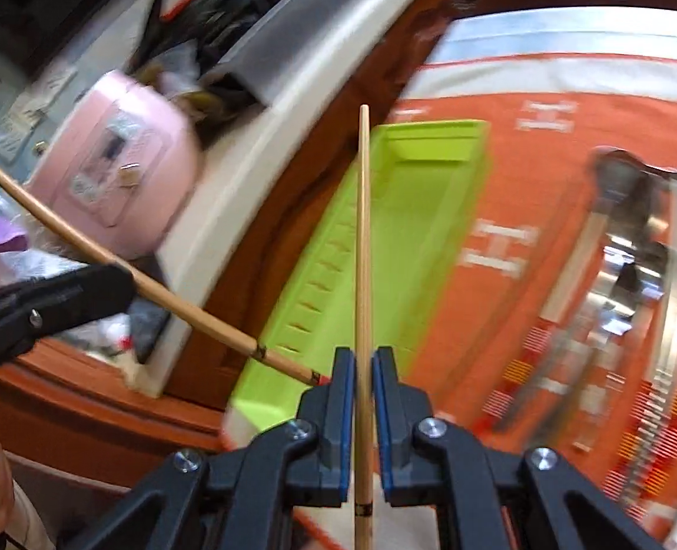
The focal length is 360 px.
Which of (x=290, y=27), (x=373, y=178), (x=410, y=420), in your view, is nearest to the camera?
(x=410, y=420)

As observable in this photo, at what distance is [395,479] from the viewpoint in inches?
2.73

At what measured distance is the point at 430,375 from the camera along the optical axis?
24.4cm

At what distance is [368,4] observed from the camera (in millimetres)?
439

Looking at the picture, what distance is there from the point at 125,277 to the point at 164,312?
0.24 m

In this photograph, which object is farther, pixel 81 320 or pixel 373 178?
pixel 373 178

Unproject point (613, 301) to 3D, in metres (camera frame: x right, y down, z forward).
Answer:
(0.173, 0.018, 0.179)

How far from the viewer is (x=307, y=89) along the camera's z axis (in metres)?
0.39

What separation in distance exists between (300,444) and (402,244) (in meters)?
0.25

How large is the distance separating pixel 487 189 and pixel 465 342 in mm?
134

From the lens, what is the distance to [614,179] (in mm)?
192

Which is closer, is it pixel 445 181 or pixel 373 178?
pixel 445 181

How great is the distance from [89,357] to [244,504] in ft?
1.28

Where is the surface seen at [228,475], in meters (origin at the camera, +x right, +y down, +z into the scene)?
(-0.025, 0.045, 0.069)

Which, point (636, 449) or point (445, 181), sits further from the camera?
point (445, 181)

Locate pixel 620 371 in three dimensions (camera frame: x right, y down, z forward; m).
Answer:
(0.168, 0.060, 0.162)

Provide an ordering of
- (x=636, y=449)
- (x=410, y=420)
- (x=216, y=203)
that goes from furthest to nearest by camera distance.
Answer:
(x=216, y=203), (x=636, y=449), (x=410, y=420)

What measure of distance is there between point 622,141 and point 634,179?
6.5 cm

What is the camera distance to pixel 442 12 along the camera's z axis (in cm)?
54.9

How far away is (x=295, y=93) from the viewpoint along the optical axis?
0.39 metres

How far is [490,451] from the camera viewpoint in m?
0.07

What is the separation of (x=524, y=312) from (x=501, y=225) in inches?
3.00

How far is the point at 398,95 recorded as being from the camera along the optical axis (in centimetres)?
52.9
